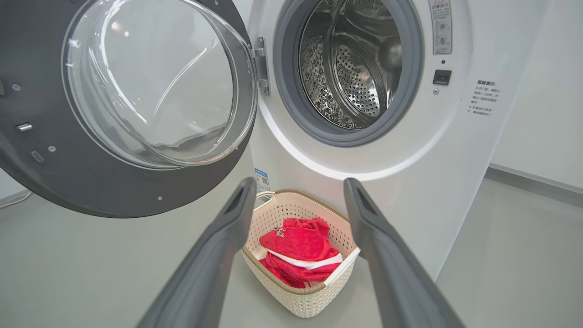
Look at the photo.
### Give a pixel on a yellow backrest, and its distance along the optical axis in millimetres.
I can't see the yellow backrest here.

### What's the z-distance of the basket from the camera?
About 418 millimeters.

### Tell me how much more distant the white wall near (538, 91) is than the spot at pixel (187, 177).
Approximately 230 millimeters.

### farther from camera: the spot at pixel (391, 212) or the spot at pixel (145, 42)?
The spot at pixel (391, 212) is the more distant one.

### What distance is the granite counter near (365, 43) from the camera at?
No granite counter in view, so I can't say.

